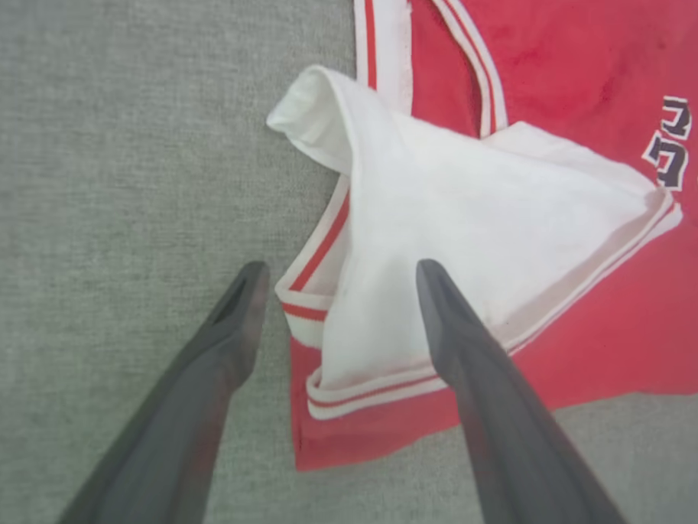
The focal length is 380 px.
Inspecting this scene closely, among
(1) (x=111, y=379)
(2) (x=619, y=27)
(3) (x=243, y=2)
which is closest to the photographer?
(1) (x=111, y=379)

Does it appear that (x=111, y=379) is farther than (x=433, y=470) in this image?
No

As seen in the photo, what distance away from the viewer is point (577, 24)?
0.552ft

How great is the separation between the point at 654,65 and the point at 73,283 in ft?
0.897

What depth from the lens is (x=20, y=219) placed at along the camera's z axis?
111mm

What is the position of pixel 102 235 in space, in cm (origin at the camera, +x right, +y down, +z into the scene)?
(-7.7, -0.8, 11.6)

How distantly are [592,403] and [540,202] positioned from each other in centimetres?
9.9

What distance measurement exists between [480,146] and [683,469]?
20.5 cm

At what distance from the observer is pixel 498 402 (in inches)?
2.60

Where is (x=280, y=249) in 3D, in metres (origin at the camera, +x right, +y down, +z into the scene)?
(-0.024, -0.004, 0.130)

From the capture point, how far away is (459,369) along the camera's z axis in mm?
77

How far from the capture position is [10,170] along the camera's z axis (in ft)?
0.365

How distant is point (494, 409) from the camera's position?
65 mm

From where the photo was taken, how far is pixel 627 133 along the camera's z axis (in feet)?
0.585

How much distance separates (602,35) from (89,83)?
0.221 metres

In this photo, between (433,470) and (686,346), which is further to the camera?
(686,346)

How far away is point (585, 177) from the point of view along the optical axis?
0.468 ft

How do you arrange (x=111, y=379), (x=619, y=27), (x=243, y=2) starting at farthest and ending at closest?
(x=619, y=27) → (x=243, y=2) → (x=111, y=379)

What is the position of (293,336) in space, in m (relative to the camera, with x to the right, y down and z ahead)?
(-0.019, 0.025, 0.129)

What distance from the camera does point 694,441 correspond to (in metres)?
0.190

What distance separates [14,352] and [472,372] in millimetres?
127

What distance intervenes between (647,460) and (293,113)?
0.230 meters

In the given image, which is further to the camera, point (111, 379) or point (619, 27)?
point (619, 27)
